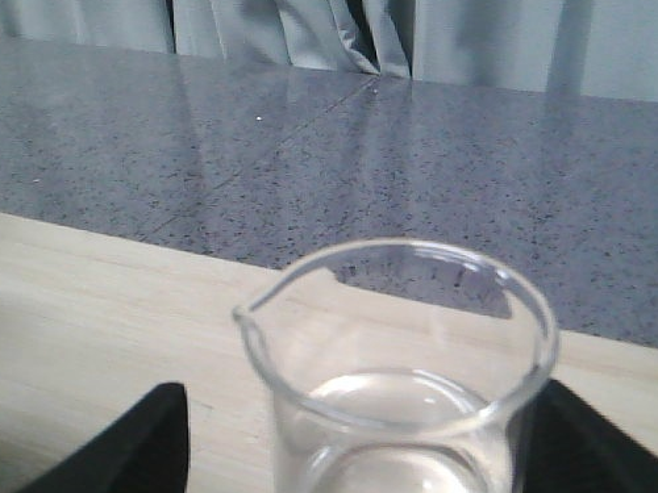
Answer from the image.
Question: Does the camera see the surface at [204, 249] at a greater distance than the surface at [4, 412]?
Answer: Yes

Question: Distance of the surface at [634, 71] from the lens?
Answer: 46.8 cm or so.

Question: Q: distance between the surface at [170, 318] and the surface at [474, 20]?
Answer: I get 38.0 cm.

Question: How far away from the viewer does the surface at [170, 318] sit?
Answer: The surface at [170, 318] sits about 20.6 cm away.

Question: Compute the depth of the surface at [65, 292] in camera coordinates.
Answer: The camera is 22.2 cm from the surface at [65, 292].

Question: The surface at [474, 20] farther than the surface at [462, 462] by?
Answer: About 34.7 cm.

